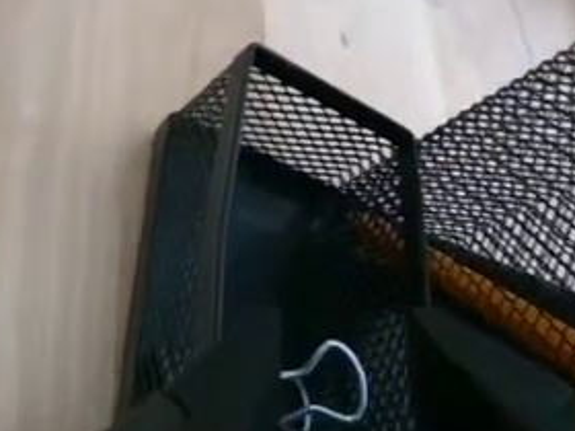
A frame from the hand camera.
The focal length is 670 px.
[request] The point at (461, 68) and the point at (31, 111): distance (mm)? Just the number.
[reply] 191
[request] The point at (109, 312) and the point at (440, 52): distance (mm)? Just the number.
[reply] 190
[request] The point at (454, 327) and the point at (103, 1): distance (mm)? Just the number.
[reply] 119
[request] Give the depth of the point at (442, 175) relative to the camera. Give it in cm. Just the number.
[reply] 15.4
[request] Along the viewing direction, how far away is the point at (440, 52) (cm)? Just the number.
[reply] 27.2
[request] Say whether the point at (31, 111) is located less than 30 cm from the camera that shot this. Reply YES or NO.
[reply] YES
